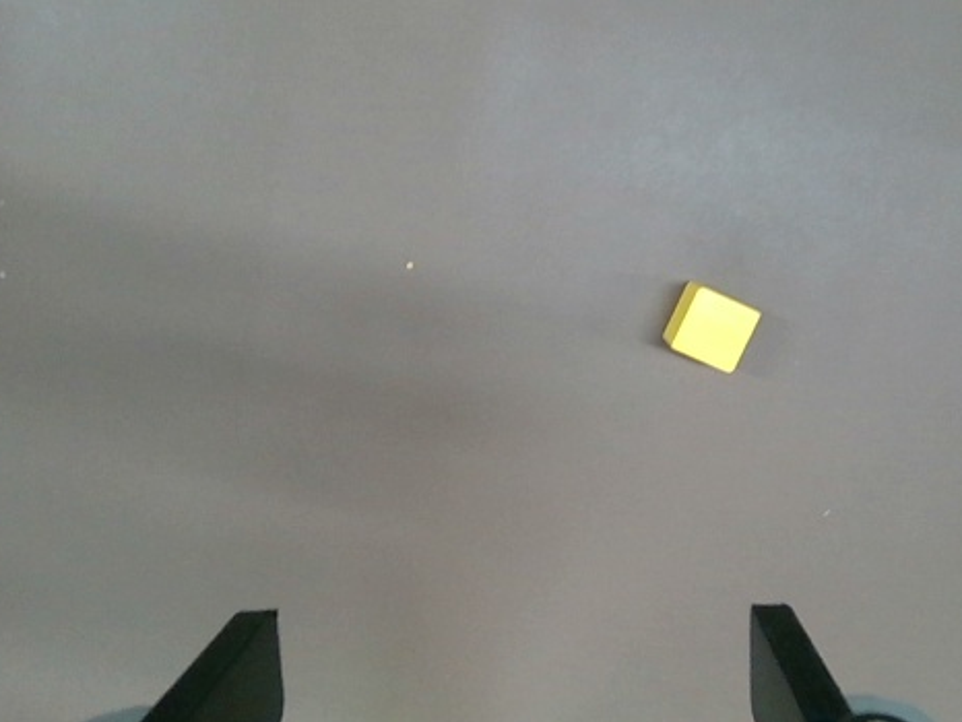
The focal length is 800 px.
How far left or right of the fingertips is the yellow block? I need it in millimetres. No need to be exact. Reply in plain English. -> Maybe 121mm to the right.
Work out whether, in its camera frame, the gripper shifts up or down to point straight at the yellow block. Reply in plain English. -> Looks like up.
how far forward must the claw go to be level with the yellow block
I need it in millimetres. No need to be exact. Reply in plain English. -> Looks like 427mm.
